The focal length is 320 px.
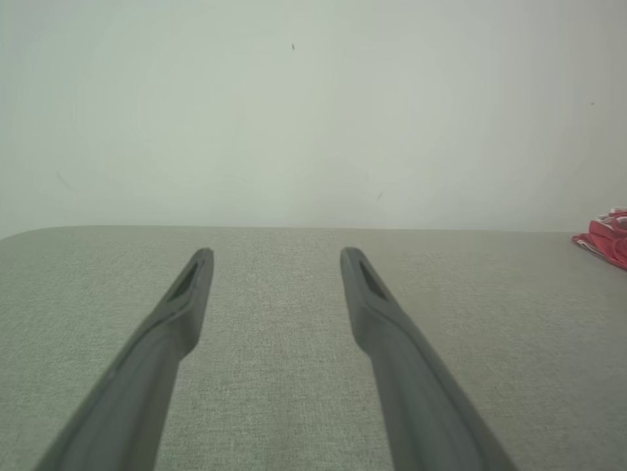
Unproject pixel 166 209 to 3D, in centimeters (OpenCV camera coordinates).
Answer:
(-28.5, -5.1, 58.5)

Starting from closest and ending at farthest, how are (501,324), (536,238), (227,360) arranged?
(227,360) → (501,324) → (536,238)

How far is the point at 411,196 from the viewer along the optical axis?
0.671 m

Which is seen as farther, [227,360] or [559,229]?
[559,229]

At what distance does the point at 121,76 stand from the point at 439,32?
0.544 m

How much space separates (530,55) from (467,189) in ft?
0.834

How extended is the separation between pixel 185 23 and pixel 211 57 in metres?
0.063

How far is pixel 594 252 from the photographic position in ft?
1.611

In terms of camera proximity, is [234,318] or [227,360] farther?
[234,318]

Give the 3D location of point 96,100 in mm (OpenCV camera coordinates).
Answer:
(-367, -231, 491)

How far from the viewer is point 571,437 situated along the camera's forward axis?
0.216 metres

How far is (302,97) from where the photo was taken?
0.562m

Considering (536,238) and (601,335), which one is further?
(536,238)

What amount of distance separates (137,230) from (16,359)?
0.232m

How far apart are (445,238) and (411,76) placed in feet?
0.986

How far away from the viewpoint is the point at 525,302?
34.5 cm

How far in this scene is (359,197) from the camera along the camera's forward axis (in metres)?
0.652

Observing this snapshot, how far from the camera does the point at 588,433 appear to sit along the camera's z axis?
0.723 feet

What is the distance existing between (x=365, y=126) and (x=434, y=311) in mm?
398

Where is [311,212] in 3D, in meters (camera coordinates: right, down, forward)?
(-0.004, -0.046, 0.647)

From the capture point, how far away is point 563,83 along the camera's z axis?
2.078 ft

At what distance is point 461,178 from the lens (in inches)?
26.57

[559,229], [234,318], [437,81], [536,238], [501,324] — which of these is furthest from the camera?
[559,229]
